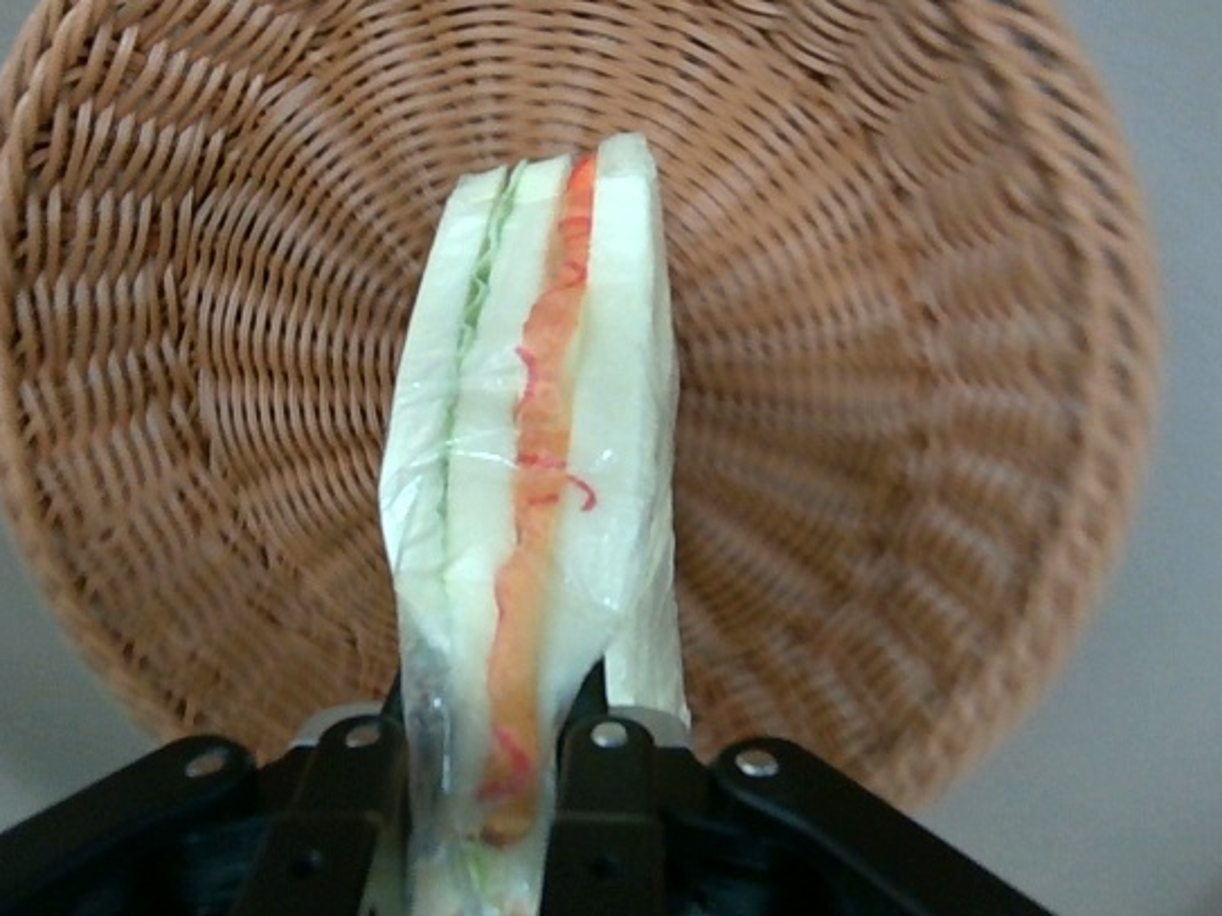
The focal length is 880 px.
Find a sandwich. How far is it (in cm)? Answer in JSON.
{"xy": [538, 514], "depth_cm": 14.0}
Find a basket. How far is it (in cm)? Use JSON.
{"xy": [190, 286], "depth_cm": 26.1}
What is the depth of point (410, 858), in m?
0.12
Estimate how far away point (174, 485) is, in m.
0.27
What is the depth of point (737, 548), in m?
0.26
